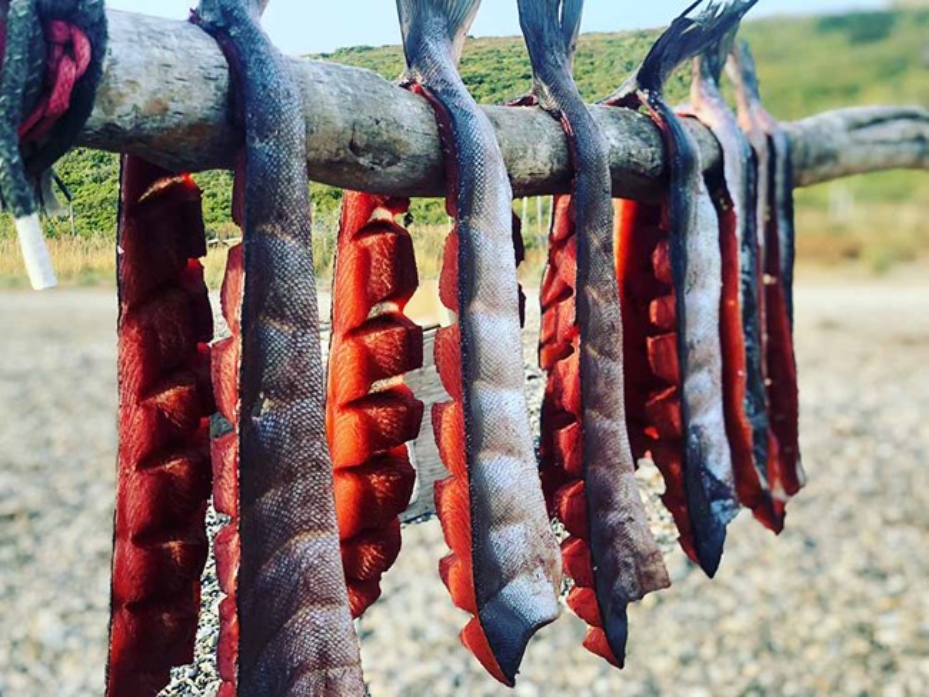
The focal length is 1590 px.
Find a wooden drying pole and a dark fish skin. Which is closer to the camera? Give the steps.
Wooden drying pole: at (405, 130), depth ≈ 138.7 cm
Dark fish skin: at (748, 289), depth ≈ 181.3 cm
Comparison: 138.7 < 181.3
Closer: wooden drying pole
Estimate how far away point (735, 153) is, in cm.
180.2
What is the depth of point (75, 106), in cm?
116.9
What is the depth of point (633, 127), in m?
1.654
